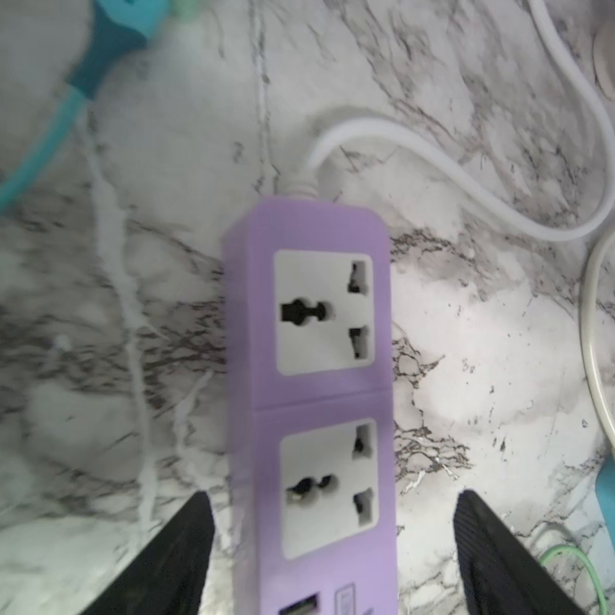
Q: From the wrist camera's point of view, how high or low is the purple power strip seen at (320, 373) relative to the gripper's aim?
[A] up by 3.2 cm
[B] down by 3.2 cm
A: [A]
Q: How far in front of the end effector tip, along its axis, is the purple power strip seen at (320, 373)?
A: 1.5 cm
